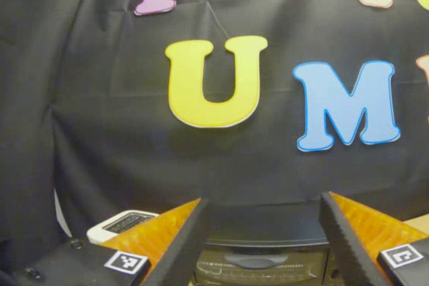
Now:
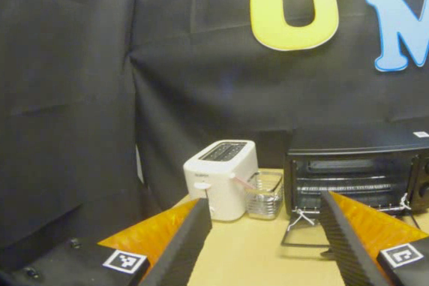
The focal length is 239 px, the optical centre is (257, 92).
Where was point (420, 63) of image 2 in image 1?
[348, 141]
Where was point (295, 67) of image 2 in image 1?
[211, 143]
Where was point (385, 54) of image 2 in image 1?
[309, 133]
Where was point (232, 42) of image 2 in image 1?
[149, 111]
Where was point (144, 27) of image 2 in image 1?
[69, 79]
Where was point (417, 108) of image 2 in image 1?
[342, 186]
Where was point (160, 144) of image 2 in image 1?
[79, 200]
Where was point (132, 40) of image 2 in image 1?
[57, 91]
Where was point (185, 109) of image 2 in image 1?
[100, 172]
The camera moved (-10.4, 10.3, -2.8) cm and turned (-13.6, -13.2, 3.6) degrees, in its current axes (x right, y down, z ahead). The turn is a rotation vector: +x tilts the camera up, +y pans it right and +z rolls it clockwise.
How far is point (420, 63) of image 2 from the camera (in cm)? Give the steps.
Same point in image 1: (348, 141)
Lens distortion: too large to triangulate
Depth by eye ≈ 70.3 cm
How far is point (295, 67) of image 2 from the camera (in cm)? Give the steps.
Same point in image 1: (211, 143)
Lens distortion: too large to triangulate
Depth by eye ≈ 81.8 cm
